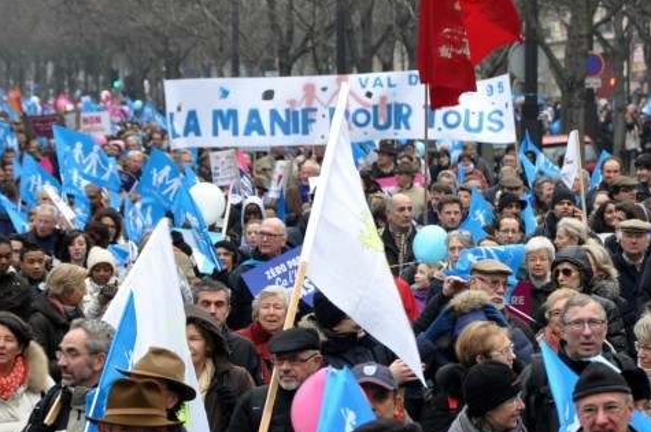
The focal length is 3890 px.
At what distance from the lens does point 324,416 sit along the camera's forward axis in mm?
11723

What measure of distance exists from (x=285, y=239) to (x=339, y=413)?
43.8 ft

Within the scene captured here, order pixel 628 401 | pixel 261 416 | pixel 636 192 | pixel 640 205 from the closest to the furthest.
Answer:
pixel 628 401
pixel 261 416
pixel 640 205
pixel 636 192

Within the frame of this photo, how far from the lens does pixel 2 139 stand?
178 feet

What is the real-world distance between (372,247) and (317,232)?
0.42m

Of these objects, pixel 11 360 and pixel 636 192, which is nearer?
pixel 11 360

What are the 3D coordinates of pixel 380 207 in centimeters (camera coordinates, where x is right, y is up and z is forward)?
(41, 6, 2935)

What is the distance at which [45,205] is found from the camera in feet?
94.2

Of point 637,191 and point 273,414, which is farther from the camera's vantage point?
point 637,191

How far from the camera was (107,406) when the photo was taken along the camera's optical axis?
10.4 metres

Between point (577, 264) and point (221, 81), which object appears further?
point (221, 81)

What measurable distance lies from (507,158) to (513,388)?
1187 inches

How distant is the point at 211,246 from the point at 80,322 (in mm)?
12027

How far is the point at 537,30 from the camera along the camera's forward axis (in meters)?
55.5

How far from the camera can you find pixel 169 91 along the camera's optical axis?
33454mm

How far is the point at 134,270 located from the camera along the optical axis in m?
13.8

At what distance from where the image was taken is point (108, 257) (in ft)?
74.4

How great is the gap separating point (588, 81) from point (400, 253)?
35.7 m

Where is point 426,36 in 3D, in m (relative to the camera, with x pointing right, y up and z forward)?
(0.69, 1.22, 26.34)

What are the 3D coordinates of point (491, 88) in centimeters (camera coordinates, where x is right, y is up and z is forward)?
(155, 119, 3628)

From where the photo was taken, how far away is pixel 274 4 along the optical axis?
260 feet

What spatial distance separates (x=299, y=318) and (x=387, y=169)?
1923 cm

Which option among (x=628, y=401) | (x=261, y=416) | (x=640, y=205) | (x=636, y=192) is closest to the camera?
(x=628, y=401)
